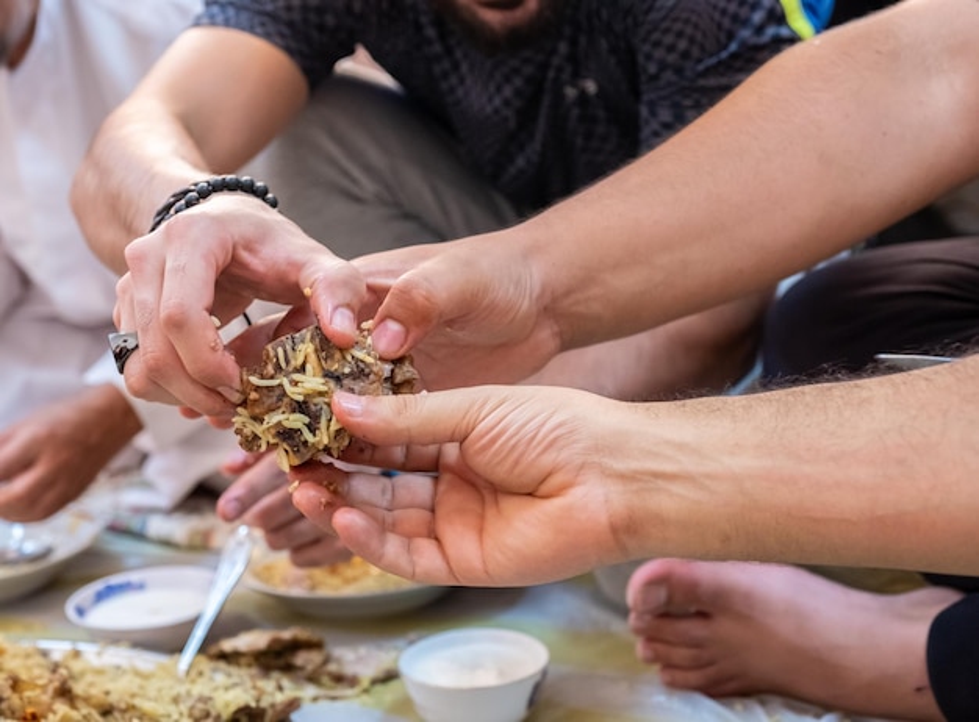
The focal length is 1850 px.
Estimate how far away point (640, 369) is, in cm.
174.4
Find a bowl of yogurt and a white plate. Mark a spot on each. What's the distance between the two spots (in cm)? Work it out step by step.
Bowl of yogurt: at (143, 605), depth ≈ 167.6 cm
White plate: at (341, 597), depth ≈ 162.9 cm
Difference across the image ≈ 18.5 cm
Depth difference = 167.6 - 162.9 = 4.7 cm
Straight-line distance = √(difference across the image² + depth difference²) = √(18.5² + 4.7²) = 19.1 cm
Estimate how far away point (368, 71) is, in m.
2.057
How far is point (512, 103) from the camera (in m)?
1.879
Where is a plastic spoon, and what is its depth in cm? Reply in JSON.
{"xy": [218, 593], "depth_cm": 163.2}
